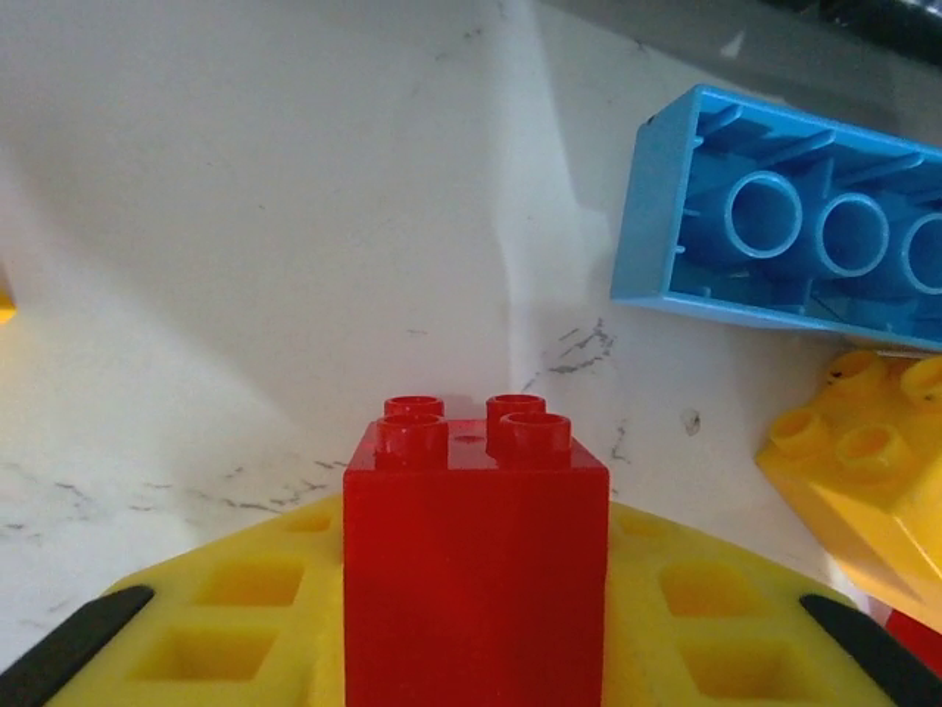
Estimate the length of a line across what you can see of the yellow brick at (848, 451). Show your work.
Real size ≈ 4.7 cm
Opposite edges: (848, 352), (848, 578)
Size in pixels = 578 - 352 = 226 px
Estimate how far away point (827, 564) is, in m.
0.119
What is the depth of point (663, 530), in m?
0.079
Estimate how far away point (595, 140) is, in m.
0.105
